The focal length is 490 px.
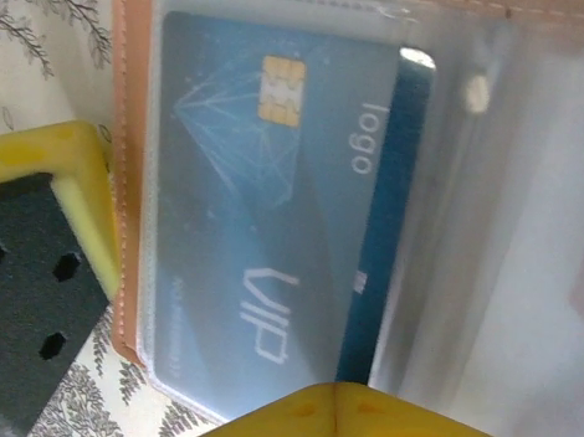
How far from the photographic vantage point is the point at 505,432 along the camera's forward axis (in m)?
0.084

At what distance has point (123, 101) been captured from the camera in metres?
0.119

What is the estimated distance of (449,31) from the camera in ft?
0.230

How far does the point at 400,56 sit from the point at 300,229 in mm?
34

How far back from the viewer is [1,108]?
15.0 cm

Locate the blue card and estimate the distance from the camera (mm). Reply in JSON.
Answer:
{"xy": [264, 211], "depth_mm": 92}

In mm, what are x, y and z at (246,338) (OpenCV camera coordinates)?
(-9, 25, 103)

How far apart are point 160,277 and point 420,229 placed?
6.2cm

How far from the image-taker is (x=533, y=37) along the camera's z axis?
0.067 metres

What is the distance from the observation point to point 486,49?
6.9 centimetres

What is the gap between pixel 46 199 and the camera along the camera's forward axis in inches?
3.56

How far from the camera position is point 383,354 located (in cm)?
9.0

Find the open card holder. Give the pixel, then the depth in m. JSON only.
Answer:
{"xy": [131, 112], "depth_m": 0.118}

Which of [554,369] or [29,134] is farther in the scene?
[29,134]

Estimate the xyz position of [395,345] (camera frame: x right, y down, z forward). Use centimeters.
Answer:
(1.9, 2.4, 8.9)

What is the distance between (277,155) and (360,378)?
4.4 cm

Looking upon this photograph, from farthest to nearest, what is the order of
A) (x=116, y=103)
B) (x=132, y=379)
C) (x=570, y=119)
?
1. (x=132, y=379)
2. (x=116, y=103)
3. (x=570, y=119)

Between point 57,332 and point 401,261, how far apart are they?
0.235 ft

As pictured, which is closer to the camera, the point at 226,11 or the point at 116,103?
the point at 226,11
